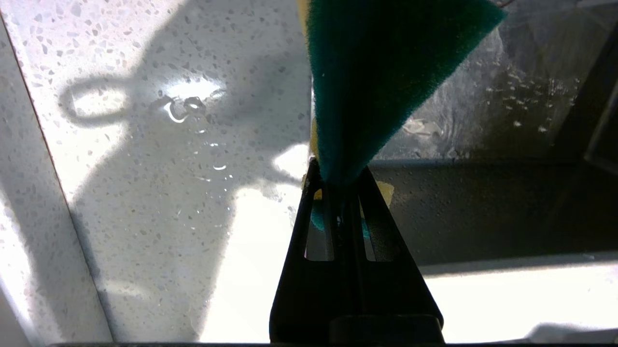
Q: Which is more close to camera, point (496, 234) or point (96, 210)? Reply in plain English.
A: Point (96, 210), it seems.
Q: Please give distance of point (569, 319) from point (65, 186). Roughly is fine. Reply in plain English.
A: ~477 millimeters
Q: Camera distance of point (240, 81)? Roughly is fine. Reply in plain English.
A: Estimated at 184 millimeters.
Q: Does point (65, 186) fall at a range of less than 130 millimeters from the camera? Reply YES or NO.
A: NO
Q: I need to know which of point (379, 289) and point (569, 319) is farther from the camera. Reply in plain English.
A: I think point (569, 319).
